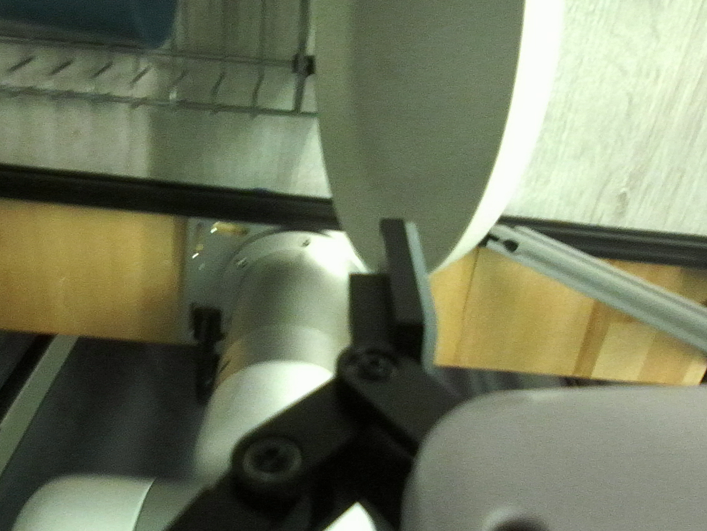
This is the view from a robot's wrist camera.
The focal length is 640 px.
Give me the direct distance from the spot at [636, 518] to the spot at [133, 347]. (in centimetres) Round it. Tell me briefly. Around 88 centimeters, point to point.
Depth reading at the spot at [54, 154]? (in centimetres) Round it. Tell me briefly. Somewhere near 48 centimeters.
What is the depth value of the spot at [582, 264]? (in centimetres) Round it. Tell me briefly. Looks like 47 centimeters.
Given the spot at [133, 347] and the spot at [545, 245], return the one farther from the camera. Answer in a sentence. My answer is the spot at [133, 347].
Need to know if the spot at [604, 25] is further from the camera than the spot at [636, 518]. Yes.
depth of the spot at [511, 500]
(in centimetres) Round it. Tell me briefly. About 7 centimeters from the camera.
